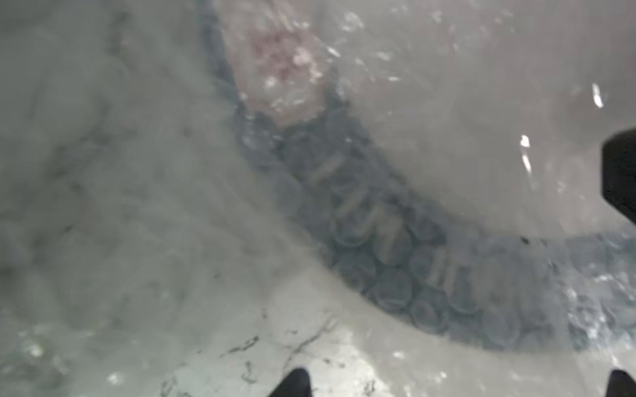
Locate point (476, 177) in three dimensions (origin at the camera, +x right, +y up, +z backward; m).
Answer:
(0.044, 0.005, -0.118)

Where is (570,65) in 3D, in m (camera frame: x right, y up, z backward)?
(0.069, 0.034, -0.106)

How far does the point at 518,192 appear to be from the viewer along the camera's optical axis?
0.12 m

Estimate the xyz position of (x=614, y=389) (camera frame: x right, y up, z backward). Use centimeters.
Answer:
(5.7, -3.6, -7.8)

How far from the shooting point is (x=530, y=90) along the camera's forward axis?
0.11 meters

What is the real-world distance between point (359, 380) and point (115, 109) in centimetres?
9.4

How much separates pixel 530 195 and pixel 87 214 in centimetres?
11.6

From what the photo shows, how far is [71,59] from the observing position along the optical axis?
12.2 cm

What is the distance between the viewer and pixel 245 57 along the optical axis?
4.58 inches

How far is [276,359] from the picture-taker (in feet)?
0.45

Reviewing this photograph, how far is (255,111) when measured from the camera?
120 millimetres

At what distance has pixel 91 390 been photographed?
5.72 inches

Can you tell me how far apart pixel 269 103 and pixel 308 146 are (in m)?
0.01

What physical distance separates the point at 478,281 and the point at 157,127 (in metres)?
0.09

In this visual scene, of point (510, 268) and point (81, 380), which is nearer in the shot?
point (510, 268)

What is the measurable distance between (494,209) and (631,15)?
6.5 cm

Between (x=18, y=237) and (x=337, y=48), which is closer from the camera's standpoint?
(x=337, y=48)

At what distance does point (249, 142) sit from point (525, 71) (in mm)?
76

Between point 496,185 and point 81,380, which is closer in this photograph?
point 496,185

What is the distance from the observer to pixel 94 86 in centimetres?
12.3

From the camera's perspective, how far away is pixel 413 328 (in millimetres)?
132
